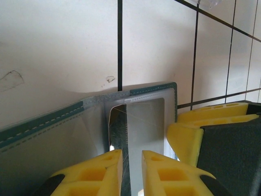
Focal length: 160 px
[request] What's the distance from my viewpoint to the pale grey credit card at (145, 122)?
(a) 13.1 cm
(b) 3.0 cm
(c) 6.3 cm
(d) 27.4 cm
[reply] (a) 13.1 cm
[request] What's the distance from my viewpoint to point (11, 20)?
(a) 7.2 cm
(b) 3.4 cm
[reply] (a) 7.2 cm
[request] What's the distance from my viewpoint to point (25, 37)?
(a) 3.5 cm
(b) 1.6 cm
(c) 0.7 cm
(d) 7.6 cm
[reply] (d) 7.6 cm
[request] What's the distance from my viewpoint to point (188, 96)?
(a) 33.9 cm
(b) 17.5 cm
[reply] (b) 17.5 cm
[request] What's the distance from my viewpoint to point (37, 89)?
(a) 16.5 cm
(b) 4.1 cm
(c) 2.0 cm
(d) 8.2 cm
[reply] (d) 8.2 cm
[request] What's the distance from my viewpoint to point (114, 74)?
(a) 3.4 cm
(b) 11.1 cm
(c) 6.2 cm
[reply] (b) 11.1 cm
